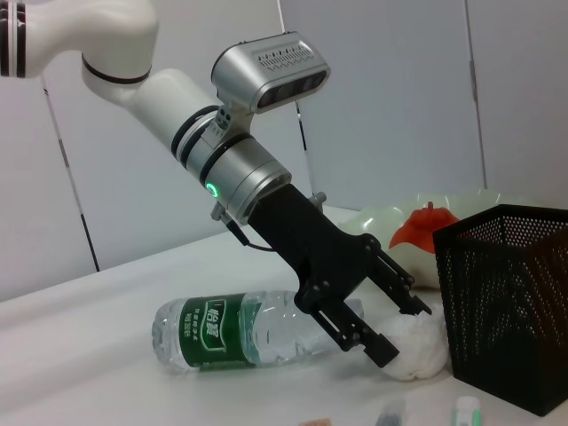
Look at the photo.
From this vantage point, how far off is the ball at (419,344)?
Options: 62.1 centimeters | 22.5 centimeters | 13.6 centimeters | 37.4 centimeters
37.4 centimeters
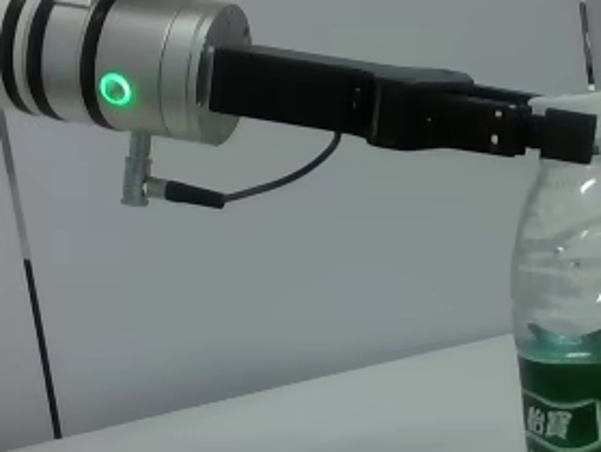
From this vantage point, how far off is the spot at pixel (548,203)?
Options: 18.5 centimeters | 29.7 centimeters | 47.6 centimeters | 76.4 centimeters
47.6 centimeters
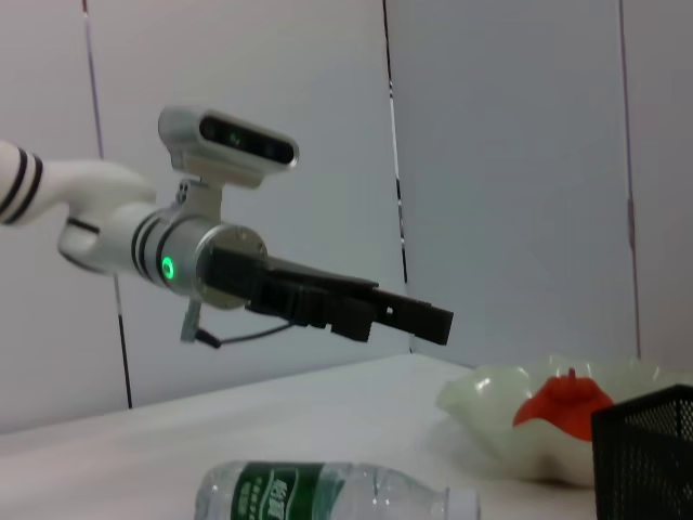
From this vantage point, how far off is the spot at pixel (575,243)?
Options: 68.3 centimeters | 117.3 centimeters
68.3 centimeters
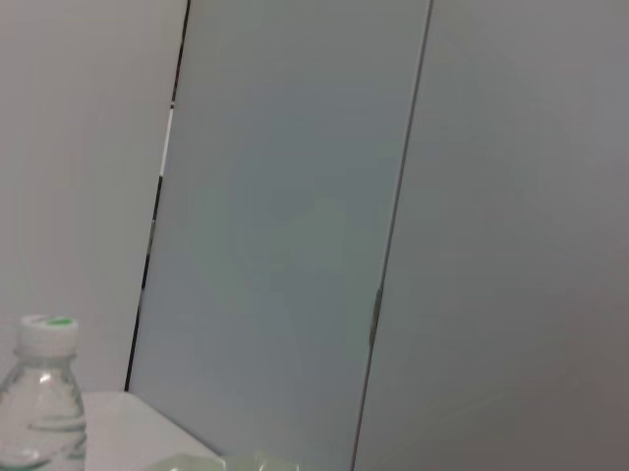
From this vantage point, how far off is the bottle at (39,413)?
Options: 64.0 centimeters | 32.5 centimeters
32.5 centimeters
